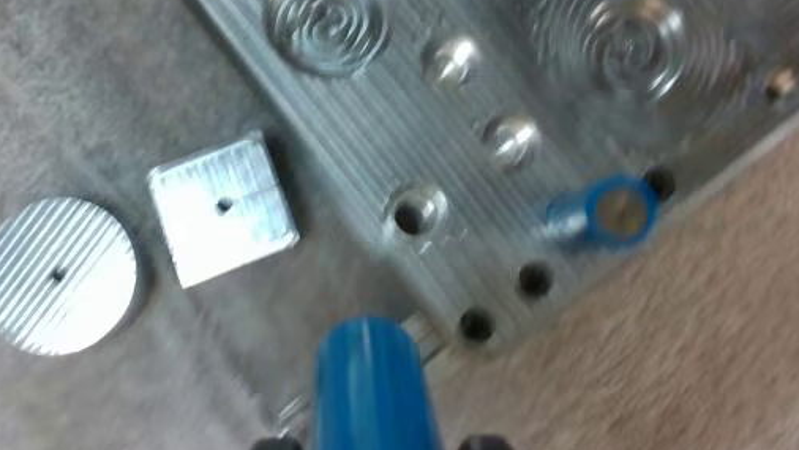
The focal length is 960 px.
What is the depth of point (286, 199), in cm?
32.0
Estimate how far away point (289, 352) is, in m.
0.344
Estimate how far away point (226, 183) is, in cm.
31.7
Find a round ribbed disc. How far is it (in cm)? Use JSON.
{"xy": [60, 275], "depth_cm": 31.5}
